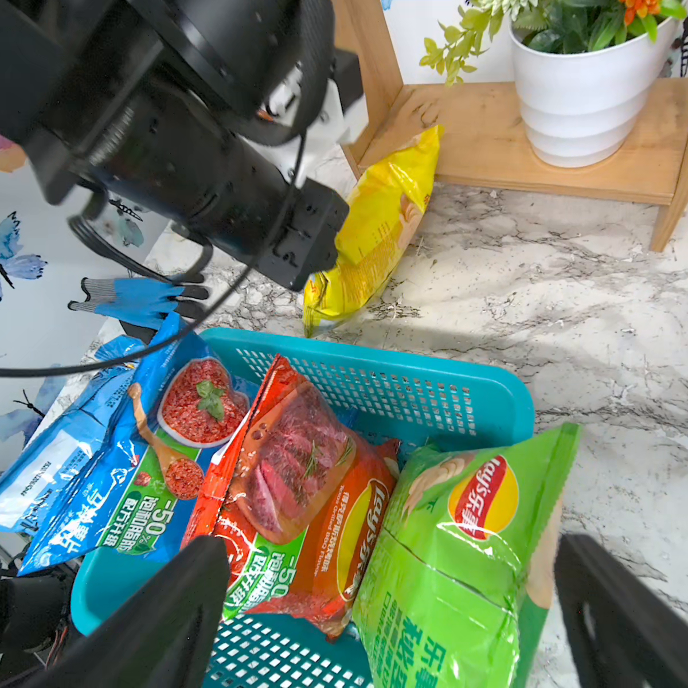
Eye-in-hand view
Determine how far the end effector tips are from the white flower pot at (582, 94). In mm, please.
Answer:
around 354 mm
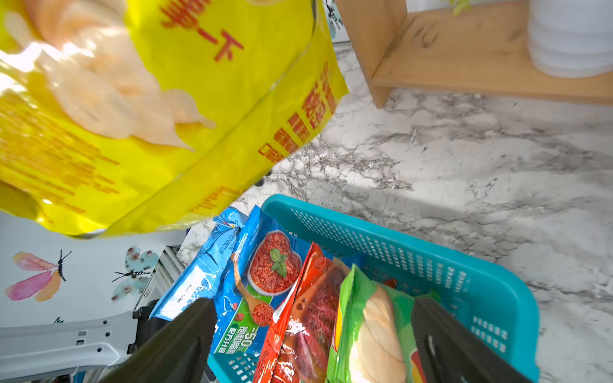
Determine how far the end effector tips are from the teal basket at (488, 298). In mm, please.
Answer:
around 236 mm
